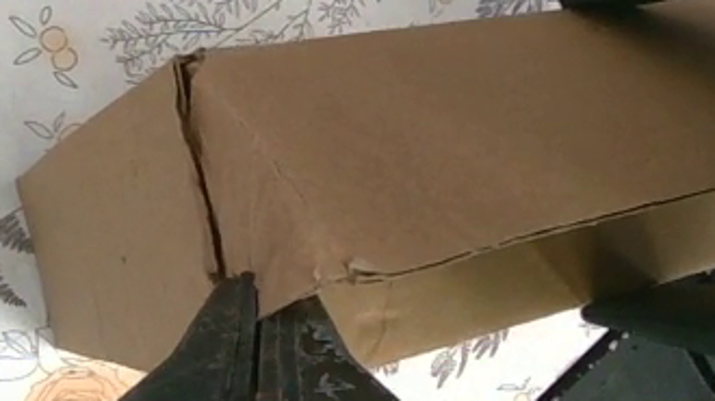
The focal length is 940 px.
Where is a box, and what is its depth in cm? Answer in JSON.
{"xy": [466, 174], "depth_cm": 14.0}
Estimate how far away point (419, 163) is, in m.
0.14
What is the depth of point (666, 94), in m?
0.17
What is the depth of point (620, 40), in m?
0.18
